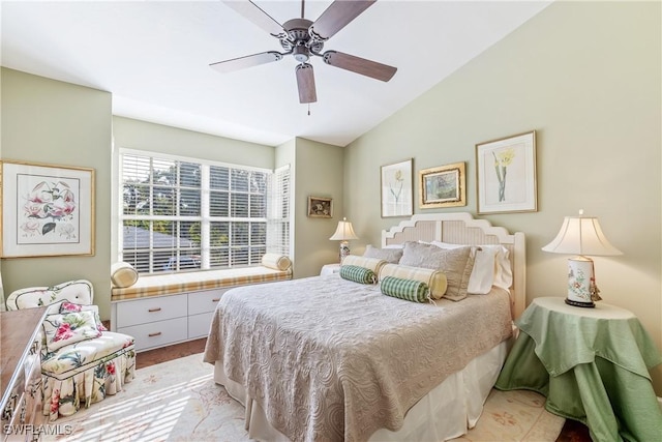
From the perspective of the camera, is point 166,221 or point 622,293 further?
point 166,221

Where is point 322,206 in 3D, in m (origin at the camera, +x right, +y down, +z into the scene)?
(-0.13, -0.22, 4.27)

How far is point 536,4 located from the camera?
2373 mm

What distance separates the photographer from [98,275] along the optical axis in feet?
9.02

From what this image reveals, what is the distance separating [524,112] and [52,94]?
427 centimetres

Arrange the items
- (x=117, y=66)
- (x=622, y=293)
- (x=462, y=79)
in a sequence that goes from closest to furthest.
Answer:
(x=622, y=293) < (x=117, y=66) < (x=462, y=79)

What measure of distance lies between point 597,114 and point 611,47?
1.59ft

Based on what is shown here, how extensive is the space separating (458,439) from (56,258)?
138 inches

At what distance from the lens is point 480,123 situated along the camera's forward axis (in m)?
2.88

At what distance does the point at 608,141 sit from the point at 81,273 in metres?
4.61

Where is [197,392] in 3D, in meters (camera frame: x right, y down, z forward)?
(-1.05, 1.34, 2.21)

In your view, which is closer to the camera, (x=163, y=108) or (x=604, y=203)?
(x=604, y=203)

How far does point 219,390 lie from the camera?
2.24 m

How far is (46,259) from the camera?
2535 millimetres

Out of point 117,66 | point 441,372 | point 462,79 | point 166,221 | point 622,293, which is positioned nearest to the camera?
point 441,372

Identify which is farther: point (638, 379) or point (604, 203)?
point (604, 203)

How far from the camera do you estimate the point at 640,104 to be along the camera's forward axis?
78.8 inches

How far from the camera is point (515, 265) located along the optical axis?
101 inches

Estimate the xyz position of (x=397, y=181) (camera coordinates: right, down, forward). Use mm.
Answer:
(864, -509, 3678)

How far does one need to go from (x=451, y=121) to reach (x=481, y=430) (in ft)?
9.09

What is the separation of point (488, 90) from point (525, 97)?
36 centimetres

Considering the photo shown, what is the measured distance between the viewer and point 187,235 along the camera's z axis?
3.90m

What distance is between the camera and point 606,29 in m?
2.14
